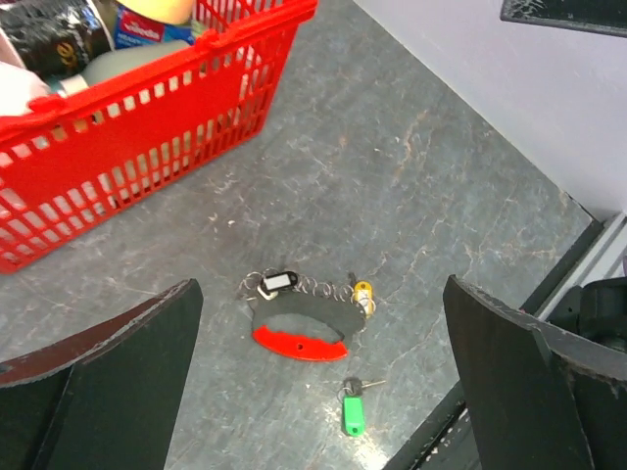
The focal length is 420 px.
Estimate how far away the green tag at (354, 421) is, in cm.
45.2
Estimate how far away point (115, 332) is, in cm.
9.6
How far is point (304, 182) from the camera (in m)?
0.626
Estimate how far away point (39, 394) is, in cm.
6.5
